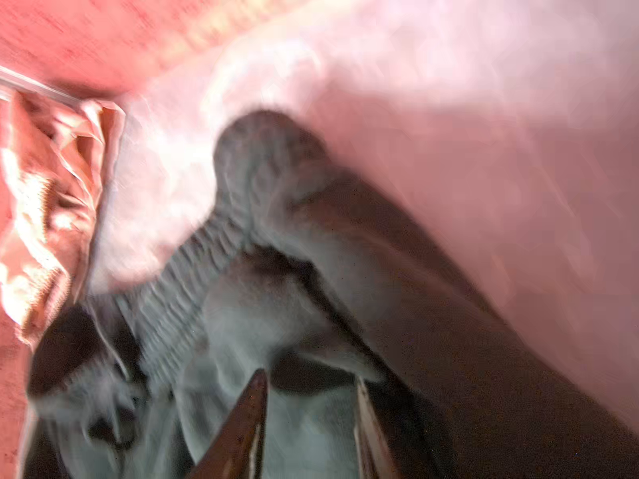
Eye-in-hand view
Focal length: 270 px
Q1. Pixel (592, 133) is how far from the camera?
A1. approx. 7.8 centimetres

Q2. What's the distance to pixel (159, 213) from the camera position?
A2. approx. 22.4 centimetres

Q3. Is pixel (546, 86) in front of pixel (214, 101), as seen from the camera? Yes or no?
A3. yes

